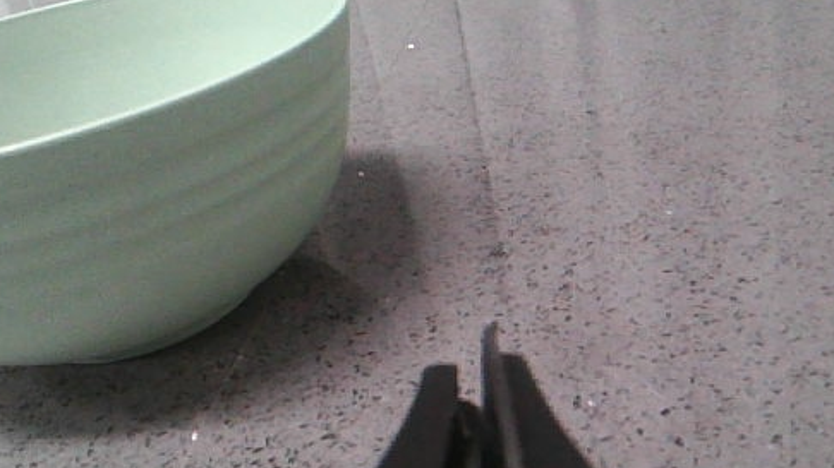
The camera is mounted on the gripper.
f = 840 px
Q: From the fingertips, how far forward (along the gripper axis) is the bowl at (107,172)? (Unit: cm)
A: 10.2
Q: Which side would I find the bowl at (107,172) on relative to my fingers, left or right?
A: left
